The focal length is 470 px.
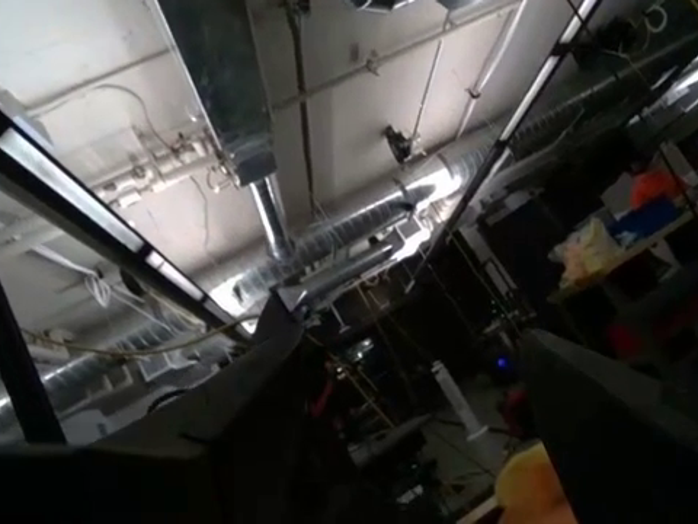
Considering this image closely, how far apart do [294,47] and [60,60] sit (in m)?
1.248

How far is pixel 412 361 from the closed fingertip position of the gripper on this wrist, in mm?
5328

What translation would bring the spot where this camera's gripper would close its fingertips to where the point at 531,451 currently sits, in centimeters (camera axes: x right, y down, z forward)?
(28.1, 29.1, 64.1)

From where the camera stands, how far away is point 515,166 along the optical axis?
17.261 feet

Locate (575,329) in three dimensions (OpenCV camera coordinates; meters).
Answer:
(1.618, 0.485, 3.277)

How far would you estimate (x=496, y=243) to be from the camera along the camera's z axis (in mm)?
3678

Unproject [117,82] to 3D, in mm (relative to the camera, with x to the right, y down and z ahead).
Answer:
(-1202, -933, 2523)

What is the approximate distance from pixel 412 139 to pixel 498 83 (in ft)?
3.168

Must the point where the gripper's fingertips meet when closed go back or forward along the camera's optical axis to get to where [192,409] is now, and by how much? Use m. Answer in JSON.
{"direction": "back", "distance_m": 0.040}

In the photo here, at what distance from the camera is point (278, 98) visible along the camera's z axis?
322.0 cm

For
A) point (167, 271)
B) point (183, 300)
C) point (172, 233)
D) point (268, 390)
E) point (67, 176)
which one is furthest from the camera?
point (172, 233)

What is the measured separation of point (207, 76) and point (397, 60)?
5.723 ft

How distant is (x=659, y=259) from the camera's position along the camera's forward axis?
3188 millimetres

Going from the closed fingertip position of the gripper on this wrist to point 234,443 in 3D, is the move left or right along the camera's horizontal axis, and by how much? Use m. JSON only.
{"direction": "left", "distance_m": 0.033}

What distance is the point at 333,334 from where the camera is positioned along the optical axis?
5584 millimetres

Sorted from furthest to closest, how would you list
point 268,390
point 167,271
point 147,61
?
1. point 167,271
2. point 147,61
3. point 268,390

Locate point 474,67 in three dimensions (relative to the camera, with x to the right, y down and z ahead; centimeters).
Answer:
(109.2, -168.2, 403.5)

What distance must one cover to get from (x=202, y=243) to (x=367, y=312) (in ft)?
6.970

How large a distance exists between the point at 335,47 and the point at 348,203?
1.985 metres

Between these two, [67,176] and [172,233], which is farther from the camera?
[172,233]

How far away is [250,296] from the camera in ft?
16.191

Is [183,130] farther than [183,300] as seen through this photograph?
No

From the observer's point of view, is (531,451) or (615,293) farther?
(615,293)

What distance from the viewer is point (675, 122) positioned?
4.627 metres

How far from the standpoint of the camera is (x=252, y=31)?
2.143 meters

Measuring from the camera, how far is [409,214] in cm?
525.7

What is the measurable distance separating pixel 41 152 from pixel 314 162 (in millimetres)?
2623
